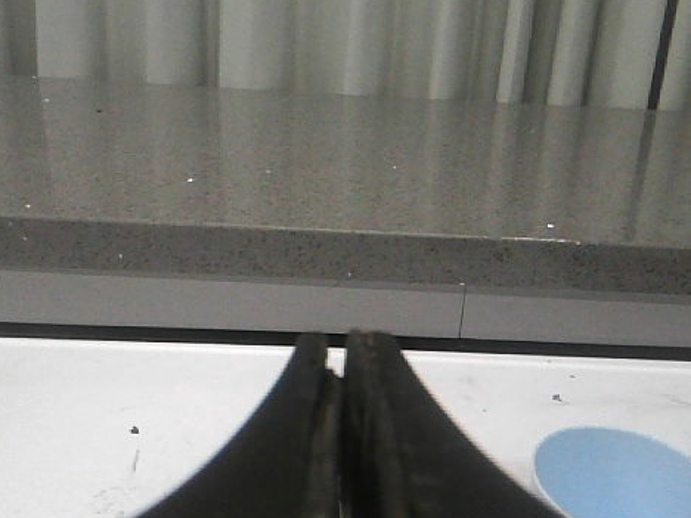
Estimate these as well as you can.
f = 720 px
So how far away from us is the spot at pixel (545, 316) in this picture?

About 55.8 cm

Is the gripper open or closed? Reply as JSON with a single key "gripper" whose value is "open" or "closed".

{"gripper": "closed"}

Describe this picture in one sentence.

A blurry dark gripper points over a scuffed white surface with a light blue round item on it, in front of a speckled grey stone-like slab and a pale ridged backdrop.

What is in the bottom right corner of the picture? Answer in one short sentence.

It is a light blue item with a rounded edge, partly cut off by the frame.

